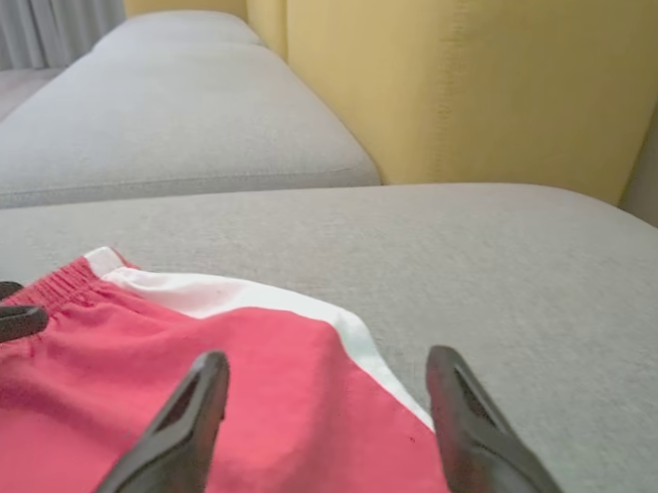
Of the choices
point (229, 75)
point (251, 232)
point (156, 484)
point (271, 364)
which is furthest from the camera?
point (229, 75)

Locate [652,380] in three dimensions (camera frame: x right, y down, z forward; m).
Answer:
(0.162, 0.066, 0.237)

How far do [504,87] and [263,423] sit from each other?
0.525 m

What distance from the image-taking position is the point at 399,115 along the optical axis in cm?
66.3

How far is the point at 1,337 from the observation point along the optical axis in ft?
0.566

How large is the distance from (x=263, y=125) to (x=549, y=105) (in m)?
0.367

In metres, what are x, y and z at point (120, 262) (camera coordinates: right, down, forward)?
(-0.103, 0.008, 0.243)

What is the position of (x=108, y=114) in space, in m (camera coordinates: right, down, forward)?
(-0.314, -0.186, 0.728)

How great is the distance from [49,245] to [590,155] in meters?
0.600

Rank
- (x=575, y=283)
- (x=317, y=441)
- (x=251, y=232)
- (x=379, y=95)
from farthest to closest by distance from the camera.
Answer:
(x=379, y=95) > (x=251, y=232) > (x=575, y=283) > (x=317, y=441)

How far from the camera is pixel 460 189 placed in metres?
0.482

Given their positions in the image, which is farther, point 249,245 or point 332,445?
point 249,245

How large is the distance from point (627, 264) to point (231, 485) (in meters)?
0.321

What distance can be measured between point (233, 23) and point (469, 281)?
204.1cm

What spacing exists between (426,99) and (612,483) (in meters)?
0.499

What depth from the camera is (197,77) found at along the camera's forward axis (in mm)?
980

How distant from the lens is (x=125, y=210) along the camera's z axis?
392mm

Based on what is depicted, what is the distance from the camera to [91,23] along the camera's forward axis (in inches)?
130.65

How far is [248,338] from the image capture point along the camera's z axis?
0.187m

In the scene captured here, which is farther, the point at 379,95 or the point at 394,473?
the point at 379,95

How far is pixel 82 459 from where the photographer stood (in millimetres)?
147

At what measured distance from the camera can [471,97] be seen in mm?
581

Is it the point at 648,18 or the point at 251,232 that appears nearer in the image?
the point at 251,232
